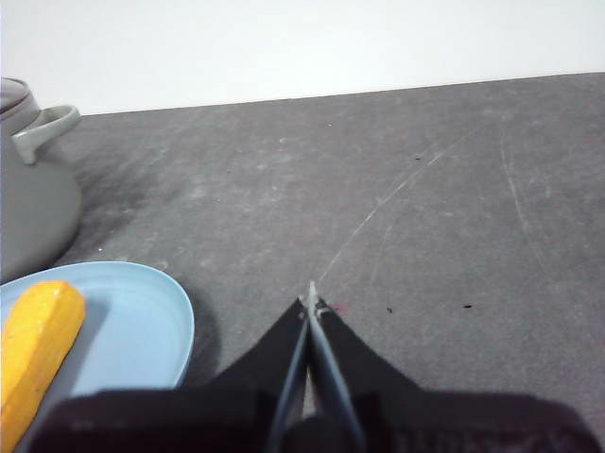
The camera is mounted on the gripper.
- the plate @ column 143, row 316 distance from viewpoint: 30.6 cm
- depth to the corn @ column 33, row 350: 24.7 cm
- depth order the surface at column 7, row 98 vs the surface at column 528, row 41 - farther: The surface at column 528, row 41
- nearer of the surface at column 420, row 110 and the surface at column 72, row 280: The surface at column 72, row 280
